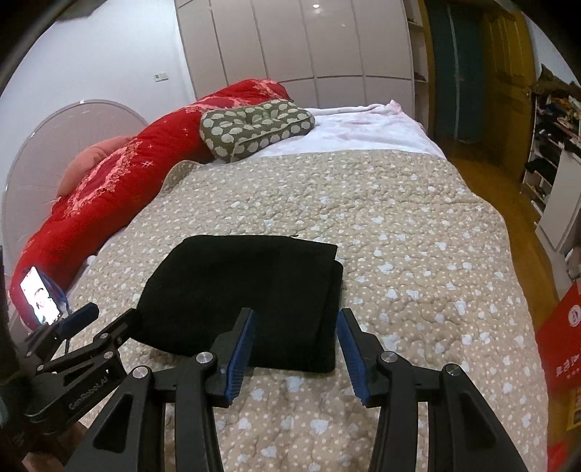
Estimate the distance from the camera to pixel <216, 147>. Round it. Say it as you would aloud.
=> sixty centimetres
closer one? pixel <225, 155> / pixel <409, 269>
=> pixel <409, 269>
In this picture, how far from the camera is pixel <234, 296>? Round it. Say it as you would aloud.
=> twenty-one centimetres
What's the z-distance of pixel <303, 140> from the camera? Round it. Say it as you would aloud.
=> sixty-nine centimetres
the depth at pixel <247, 102>? Round it. Say it as you would aloud.
=> eighty-three centimetres
the depth at pixel <381, 190>? Round it. Say it as you would aloud.
=> thirty-seven centimetres
Based on this photo, what's the distance between pixel <247, 102> and pixel <381, 190>? Round it. Say it as you would aloud.
=> eighty-three centimetres
